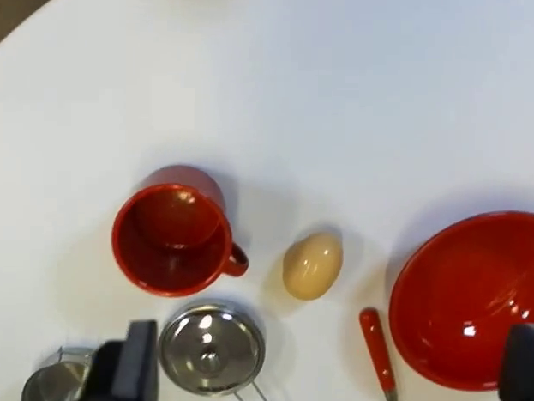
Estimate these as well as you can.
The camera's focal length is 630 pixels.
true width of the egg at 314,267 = 5 cm.
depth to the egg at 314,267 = 53 cm.
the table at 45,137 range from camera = 54 cm.
